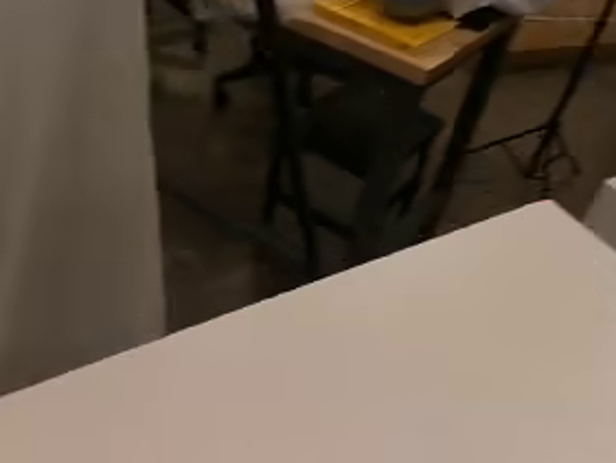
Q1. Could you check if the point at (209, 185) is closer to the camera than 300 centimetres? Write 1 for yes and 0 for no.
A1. 1

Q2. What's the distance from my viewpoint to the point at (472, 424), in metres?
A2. 0.485 metres

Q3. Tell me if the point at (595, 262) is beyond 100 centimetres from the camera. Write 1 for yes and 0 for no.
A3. 0

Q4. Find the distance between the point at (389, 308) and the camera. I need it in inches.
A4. 22.2 inches

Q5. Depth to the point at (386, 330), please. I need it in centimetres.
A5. 54.4 centimetres

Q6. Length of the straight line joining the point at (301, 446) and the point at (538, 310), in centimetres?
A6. 25.5 centimetres

